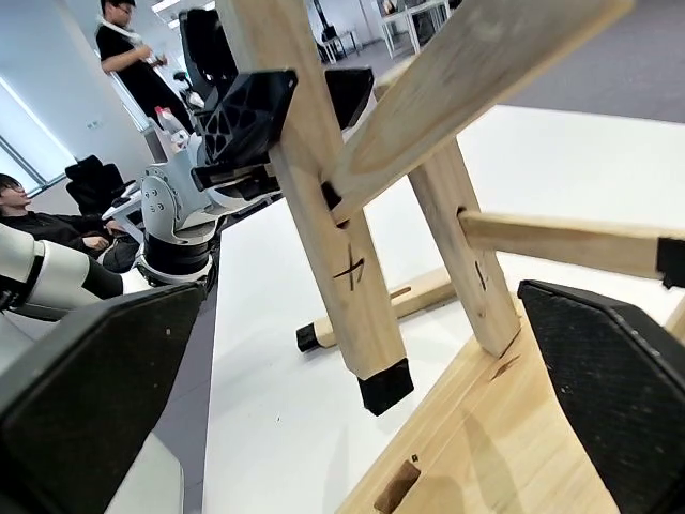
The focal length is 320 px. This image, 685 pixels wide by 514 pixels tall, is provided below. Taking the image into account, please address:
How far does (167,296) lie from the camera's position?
8.1 centimetres

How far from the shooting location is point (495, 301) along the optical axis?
0.767 ft

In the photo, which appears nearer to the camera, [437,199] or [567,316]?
[567,316]

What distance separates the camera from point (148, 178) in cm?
29.6

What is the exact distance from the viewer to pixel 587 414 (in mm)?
73

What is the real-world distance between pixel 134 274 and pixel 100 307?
13.64 inches

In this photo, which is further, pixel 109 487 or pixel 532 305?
pixel 532 305

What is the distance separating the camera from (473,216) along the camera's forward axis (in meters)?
0.201

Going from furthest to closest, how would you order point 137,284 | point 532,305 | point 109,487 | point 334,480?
point 137,284, point 334,480, point 532,305, point 109,487

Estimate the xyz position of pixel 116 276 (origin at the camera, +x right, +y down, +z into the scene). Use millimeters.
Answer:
(-265, 4, 361)

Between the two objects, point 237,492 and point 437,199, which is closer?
point 437,199

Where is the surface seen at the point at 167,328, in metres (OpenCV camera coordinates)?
(-0.047, 0.014, 0.081)

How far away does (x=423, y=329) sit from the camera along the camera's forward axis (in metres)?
0.344

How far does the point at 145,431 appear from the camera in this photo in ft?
0.243

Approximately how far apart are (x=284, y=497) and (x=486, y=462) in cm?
17.4

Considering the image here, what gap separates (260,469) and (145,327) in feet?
0.953

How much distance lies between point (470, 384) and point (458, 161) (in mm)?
163

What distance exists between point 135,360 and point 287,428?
28.9cm

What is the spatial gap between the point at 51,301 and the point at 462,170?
383 mm

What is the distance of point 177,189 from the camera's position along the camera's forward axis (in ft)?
0.942

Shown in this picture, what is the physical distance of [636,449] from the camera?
61 mm

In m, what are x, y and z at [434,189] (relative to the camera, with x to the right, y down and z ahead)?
(0.048, -0.051, 0.197)

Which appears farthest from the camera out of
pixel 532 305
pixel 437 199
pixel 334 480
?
pixel 334 480
